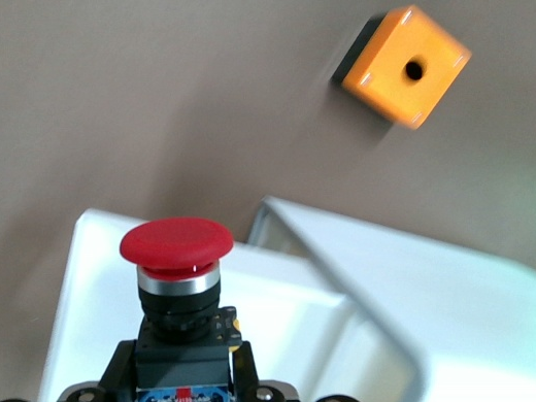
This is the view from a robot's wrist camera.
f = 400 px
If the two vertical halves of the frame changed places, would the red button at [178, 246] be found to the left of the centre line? no
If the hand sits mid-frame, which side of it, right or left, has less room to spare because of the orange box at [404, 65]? right
